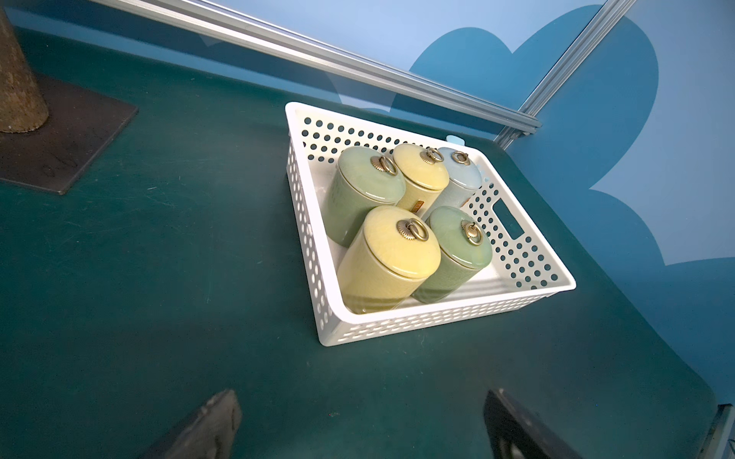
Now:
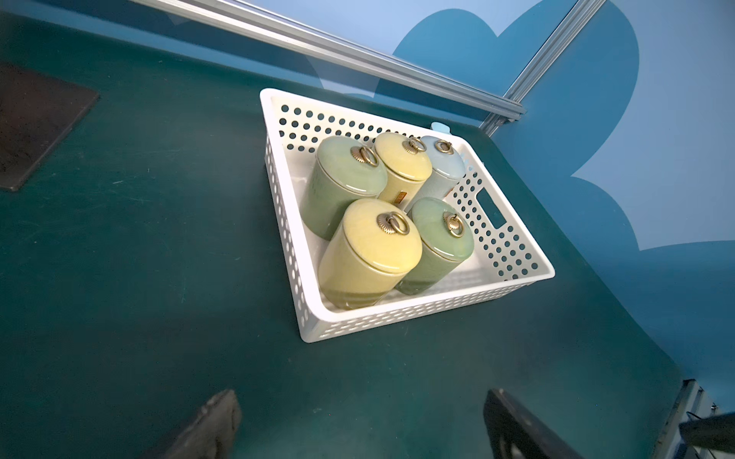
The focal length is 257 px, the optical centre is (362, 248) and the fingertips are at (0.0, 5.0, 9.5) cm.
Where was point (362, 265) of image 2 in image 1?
[382, 269]
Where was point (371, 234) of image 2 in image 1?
[391, 240]
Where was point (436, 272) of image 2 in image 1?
[453, 280]
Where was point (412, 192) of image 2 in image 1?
[429, 201]
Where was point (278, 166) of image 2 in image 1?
[301, 173]
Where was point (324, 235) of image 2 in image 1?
[342, 242]
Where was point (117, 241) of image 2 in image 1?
[149, 243]
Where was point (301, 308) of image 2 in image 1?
[321, 311]
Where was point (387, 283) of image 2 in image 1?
[405, 288]
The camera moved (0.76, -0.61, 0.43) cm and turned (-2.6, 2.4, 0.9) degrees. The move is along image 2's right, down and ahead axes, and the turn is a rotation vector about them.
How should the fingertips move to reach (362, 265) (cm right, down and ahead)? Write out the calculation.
Same point in image 1: (382, 269)
Lens distortion: small
With the camera's turn undone = (382, 269) rotated by (2.6, -2.4, -0.9) degrees = (371, 257)
Disparity in x = 371 - 362 = 9 px, too small to triangulate
Estimated depth ≈ 21.1 cm
Right of the camera = (x - centre x) · depth / focal length = (362 - 362) · 21.1 / 257 = 0.0 cm
Down from the camera = (y - centre y) · depth / focal length = (265 - 248) · 21.1 / 257 = 1.4 cm
Offset = (right, down, depth) - fingertips = (0.0, 1.4, 21.1) - (0.0, 5.0, 9.5) = (0.0, -3.6, 11.6) cm
Is that point where the fingertips would close? no
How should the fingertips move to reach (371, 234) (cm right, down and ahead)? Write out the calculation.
Same point in image 1: (391, 240)
Lens distortion: small
With the camera's turn undone = (391, 240) rotated by (2.6, -2.4, -0.9) degrees = (380, 228)
Disparity in x = 380 - 371 = 9 px, too small to triangulate
Estimated depth ≈ 21.2 cm
Right of the camera ≈ 0.7 cm
Down from the camera ≈ -1.0 cm
Offset = (right, down, depth) - fingertips = (0.7, -1.0, 21.2) - (0.0, 5.0, 9.5) = (0.7, -6.0, 11.7) cm
Is that point where the fingertips would close? no
